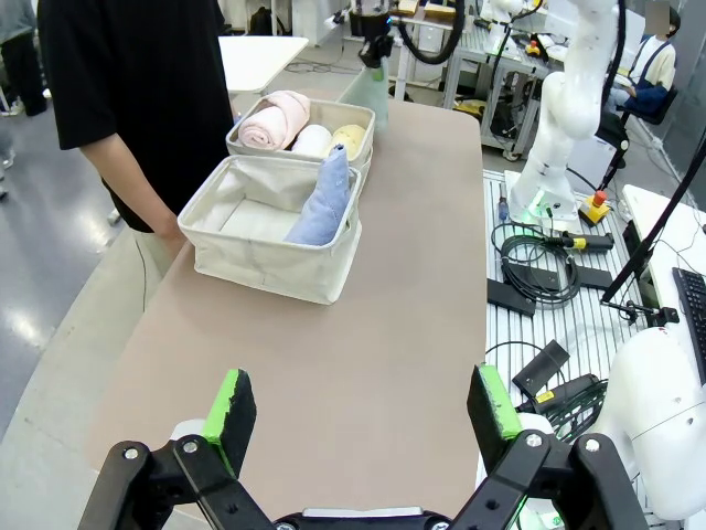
Between the point at [513, 96] and the white roll @ [311, 139], the one that lies farther from the camera is the point at [513, 96].
In camera coordinates, the point at [75, 513] has a depth of 1.05 m.
Checking the point at [429, 243] against the point at [49, 332], the farther from the camera turns out to be the point at [49, 332].
The range from the camera to the point at [417, 224] is 0.82 m.
The distance between the camera and the point at [405, 14] comes out to 1.97 m.
Along the camera's viewing axis, the point at [54, 277] is 1.75 m out.
